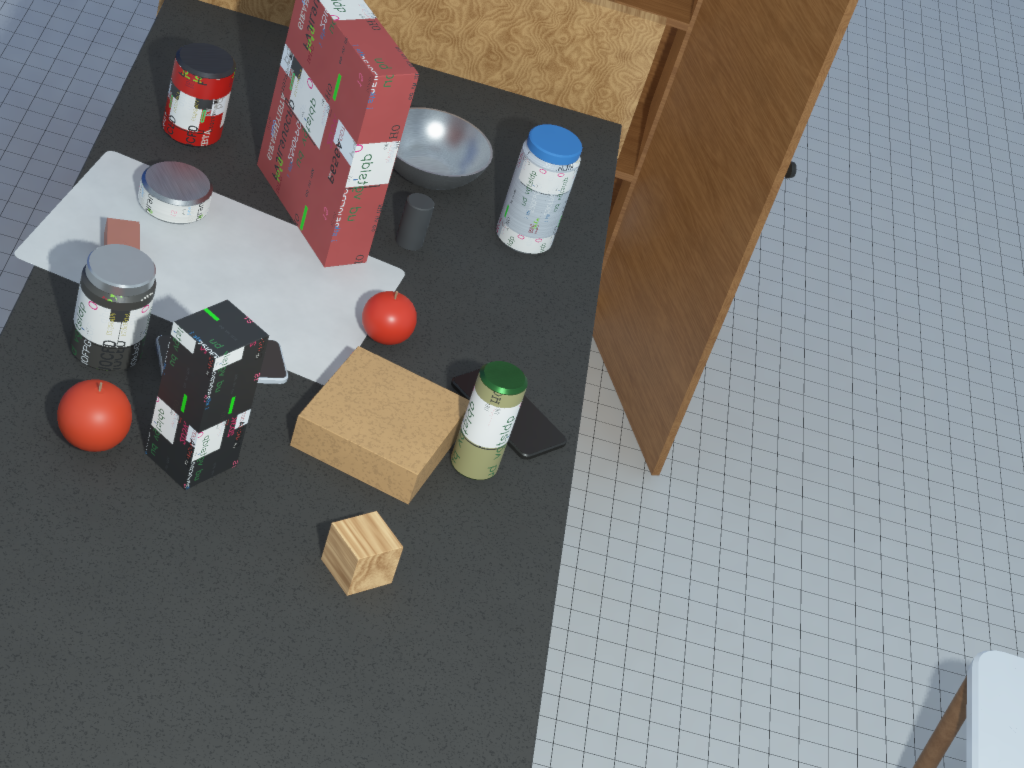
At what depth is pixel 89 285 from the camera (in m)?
2.316

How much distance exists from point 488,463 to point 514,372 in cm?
11.0

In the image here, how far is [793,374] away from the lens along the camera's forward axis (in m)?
4.045

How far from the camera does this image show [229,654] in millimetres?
2120

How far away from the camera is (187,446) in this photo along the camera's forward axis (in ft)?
7.354

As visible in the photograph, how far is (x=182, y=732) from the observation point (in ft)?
6.670

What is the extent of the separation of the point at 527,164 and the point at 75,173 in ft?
4.919

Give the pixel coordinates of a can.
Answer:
(198,94)

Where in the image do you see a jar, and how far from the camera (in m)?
(539, 189), 2.676 m

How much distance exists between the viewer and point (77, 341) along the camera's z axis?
2.362 m

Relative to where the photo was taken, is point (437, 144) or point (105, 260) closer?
point (105, 260)

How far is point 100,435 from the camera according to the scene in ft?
7.347

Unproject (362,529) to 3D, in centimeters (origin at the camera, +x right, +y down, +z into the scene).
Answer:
(-15.1, 14.7, 221.9)

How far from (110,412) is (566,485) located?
20.24 inches

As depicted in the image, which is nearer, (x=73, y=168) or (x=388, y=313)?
(x=388, y=313)

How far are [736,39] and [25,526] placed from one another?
1677mm

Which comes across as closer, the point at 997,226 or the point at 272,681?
the point at 272,681

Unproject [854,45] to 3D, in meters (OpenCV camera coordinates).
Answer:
(0.787, -0.778, 5.068)

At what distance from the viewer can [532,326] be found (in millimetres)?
2636
